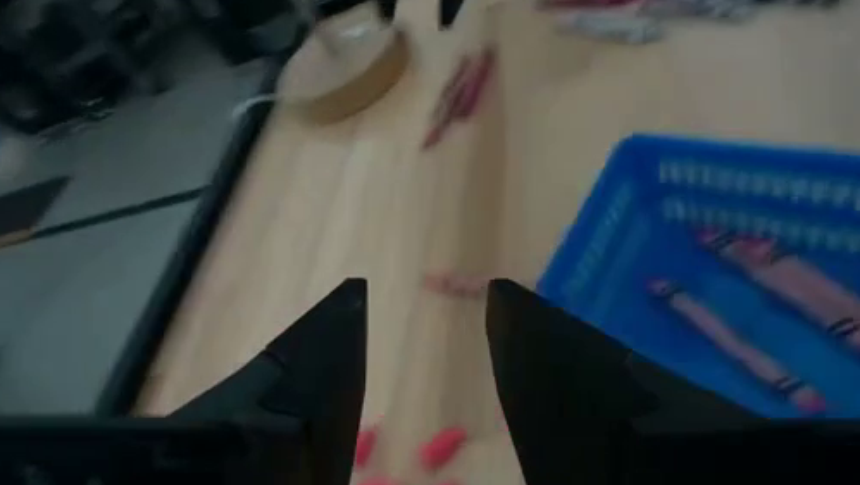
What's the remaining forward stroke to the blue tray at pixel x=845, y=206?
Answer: 0.119 m
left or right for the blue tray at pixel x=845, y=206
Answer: Right
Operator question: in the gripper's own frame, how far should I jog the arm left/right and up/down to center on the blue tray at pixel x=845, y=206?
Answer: Right 0.179 m; down 0.022 m
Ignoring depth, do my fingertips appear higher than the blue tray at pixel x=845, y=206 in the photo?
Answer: No
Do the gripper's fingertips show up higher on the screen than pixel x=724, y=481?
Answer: Yes
